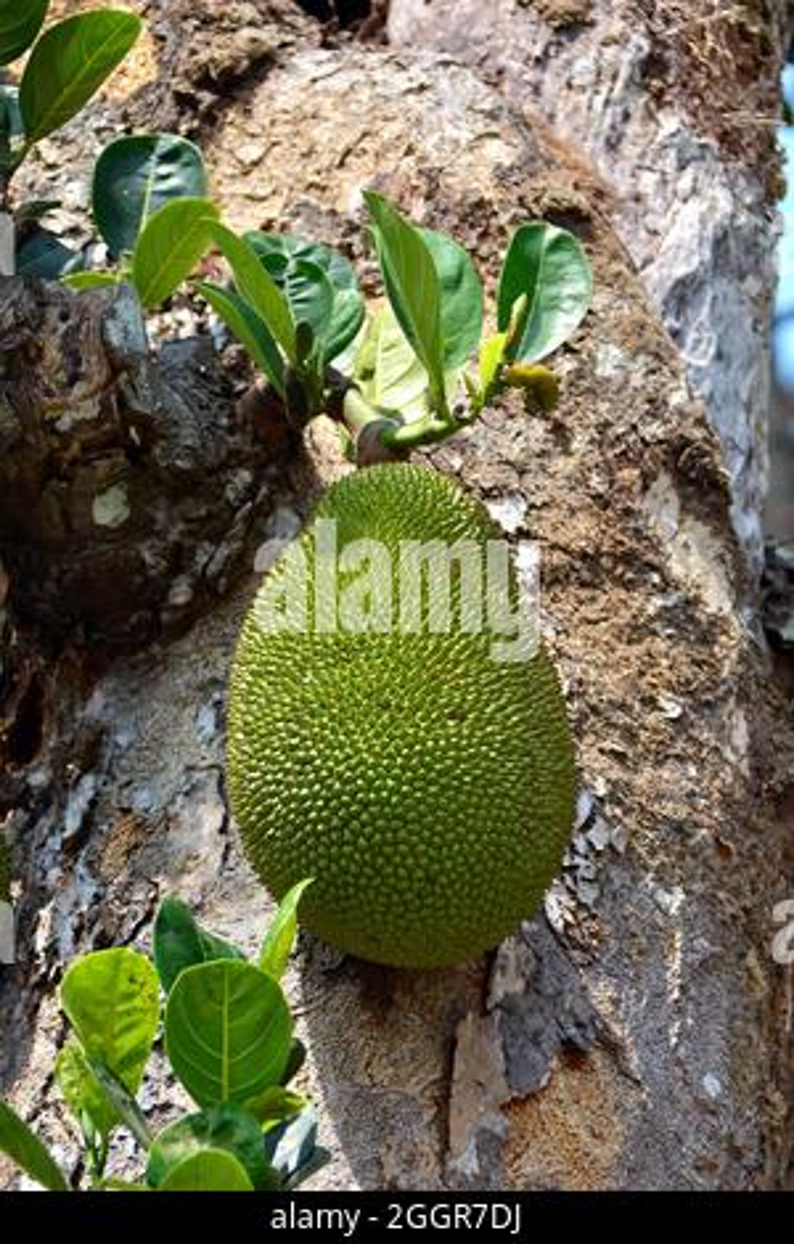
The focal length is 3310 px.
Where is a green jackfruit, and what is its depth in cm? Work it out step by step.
Location: (398, 739)
Endpoints: (355, 475), (435, 962)
Span in pixels = √((435 − 355)² + (962 − 475)²) = 494 px
Physical span ≈ 28.3 cm
Depth = focal length × physical span / span in pixels = 3310 × 28.3 / 494 = 189.6 cm
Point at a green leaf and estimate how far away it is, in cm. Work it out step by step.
Location: (411, 287)
Endpoints: (377, 194), (443, 403)
Span in pixels = √((443 − 377)² + (403 − 194)²) = 219 px
Physical span ≈ 13.2 cm
Depth = focal length × physical span / span in pixels = 3310 × 13.2 / 219 = 199.5 cm
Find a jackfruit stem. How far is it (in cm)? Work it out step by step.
Location: (393, 427)
Endpoints: (345, 416), (451, 435)
Span in pixels = √((451 − 345)² + (435 − 416)²) = 108 px
Physical span ≈ 6.8 cm
Depth = focal length × physical span / span in pixels = 3310 × 6.8 / 108 = 208.4 cm
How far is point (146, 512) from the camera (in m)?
2.135
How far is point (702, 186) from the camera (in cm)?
246.6
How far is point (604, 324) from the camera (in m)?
2.279
